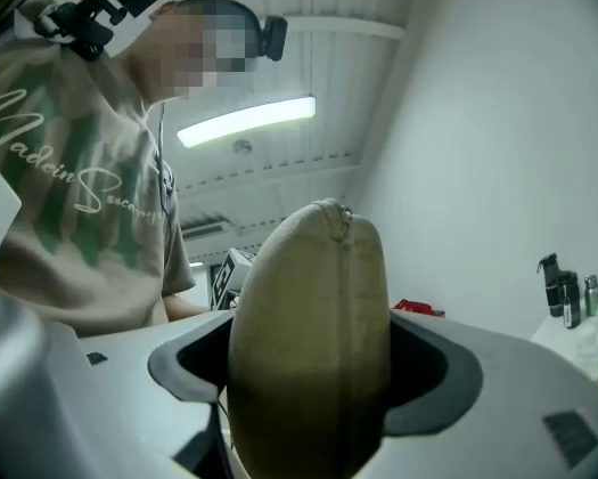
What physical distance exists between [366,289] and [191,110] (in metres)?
2.03

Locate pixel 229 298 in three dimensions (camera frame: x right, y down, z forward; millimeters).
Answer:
(-73, 63, 172)

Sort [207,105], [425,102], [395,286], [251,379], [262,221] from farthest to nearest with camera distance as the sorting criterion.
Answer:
[262,221], [395,286], [207,105], [425,102], [251,379]

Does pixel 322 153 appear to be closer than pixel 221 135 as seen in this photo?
No

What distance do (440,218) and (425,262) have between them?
457mm

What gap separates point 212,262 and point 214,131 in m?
4.83

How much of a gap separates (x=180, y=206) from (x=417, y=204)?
335.9cm

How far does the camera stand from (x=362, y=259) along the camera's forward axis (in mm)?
83

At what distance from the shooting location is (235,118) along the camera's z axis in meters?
1.11

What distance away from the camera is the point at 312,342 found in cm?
7.0

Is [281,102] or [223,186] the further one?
[223,186]

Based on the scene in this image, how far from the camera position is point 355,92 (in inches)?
53.29

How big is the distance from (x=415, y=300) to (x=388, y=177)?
1329mm

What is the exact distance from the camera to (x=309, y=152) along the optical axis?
83.67 inches

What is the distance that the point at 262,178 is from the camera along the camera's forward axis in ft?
7.55

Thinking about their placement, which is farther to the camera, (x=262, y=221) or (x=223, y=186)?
(x=262, y=221)

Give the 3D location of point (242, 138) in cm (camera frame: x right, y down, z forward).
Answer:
(-66.2, -114.6, 172.9)

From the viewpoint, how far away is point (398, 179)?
1469 mm

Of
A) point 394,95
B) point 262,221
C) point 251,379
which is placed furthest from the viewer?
point 262,221

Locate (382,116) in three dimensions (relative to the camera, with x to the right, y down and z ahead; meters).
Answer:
(0.849, -1.243, 1.398)

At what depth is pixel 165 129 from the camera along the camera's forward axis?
1.35 metres

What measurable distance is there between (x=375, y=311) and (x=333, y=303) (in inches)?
0.90

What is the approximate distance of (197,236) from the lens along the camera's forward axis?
3.11m
